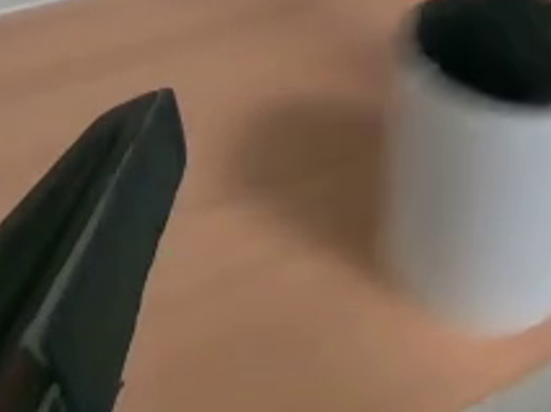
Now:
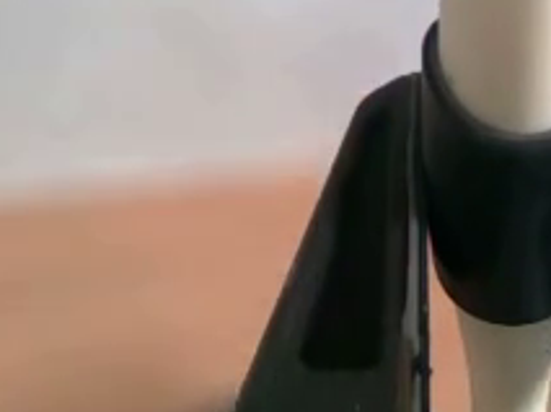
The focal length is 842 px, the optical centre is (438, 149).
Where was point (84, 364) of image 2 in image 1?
[312, 48]
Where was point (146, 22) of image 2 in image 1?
out of view
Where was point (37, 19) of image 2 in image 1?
out of view
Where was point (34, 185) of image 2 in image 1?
out of view
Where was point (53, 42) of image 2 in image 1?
out of view
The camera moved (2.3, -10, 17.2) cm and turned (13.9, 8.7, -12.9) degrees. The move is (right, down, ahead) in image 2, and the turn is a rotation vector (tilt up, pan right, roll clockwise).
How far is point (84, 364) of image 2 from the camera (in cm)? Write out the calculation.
Match in image 1: (312, 48)
Lens distortion: small
With the camera's turn undone = (312, 48) rotated by (-13.9, -8.7, 12.9) degrees = (182, 211)
Disparity in y = 211 − 364 = -153 px
Pixels from centre = 211 − 149 = 62 px
Depth = (focal length × move down − pixels from centre × move ahead) / disparity = (842 × (-10) − 62 × 17.2) / (-153) = (-8420 − 1066.4) / (-153) = -9486.4 / (-153) = 62.0 cm
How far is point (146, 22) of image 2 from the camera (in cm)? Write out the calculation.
Match in image 1: out of view, so can't triangulate
Estimated depth ≈ 71.2 cm
